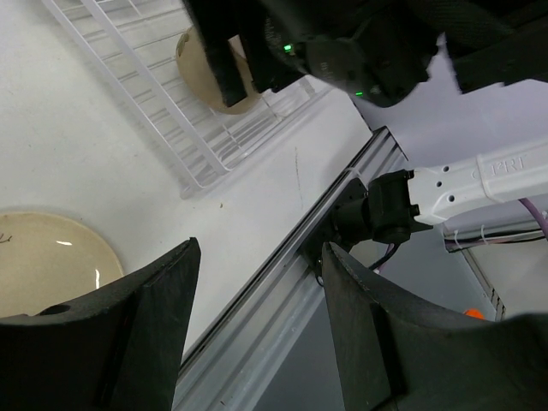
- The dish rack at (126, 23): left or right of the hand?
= left
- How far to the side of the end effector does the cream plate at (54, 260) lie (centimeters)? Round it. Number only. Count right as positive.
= -19
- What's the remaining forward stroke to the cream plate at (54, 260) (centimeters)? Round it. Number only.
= 7
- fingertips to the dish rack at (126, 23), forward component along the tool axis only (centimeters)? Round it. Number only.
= 34
